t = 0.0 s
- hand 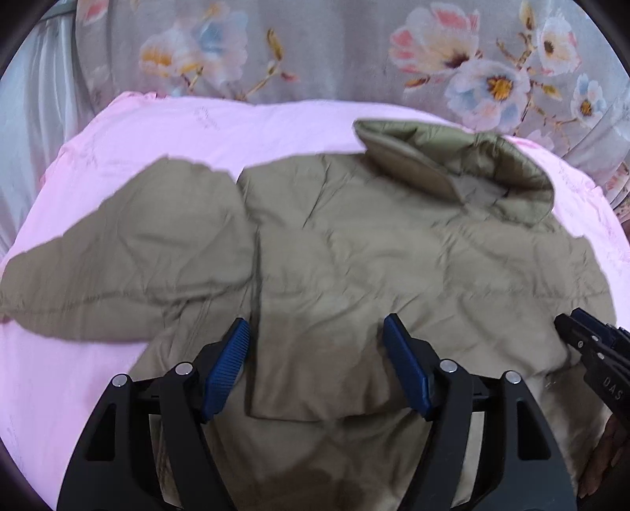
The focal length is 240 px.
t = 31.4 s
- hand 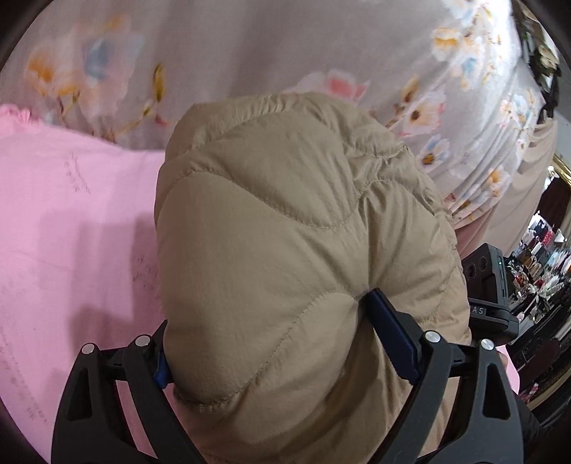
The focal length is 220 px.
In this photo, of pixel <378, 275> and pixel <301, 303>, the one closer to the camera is pixel <301, 303>.
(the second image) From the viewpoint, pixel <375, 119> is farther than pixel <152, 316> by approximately 0.262 m.
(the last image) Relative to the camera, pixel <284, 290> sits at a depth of 0.082 m.
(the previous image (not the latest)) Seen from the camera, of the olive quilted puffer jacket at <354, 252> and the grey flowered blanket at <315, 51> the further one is the grey flowered blanket.
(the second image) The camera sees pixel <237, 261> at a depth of 0.078 m.
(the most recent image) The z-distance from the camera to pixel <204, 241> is 0.079 m.
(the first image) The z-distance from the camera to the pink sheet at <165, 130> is 0.293 m.
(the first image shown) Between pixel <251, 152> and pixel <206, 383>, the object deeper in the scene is pixel <251, 152>.
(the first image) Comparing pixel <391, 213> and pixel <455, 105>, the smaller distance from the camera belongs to pixel <391, 213>.
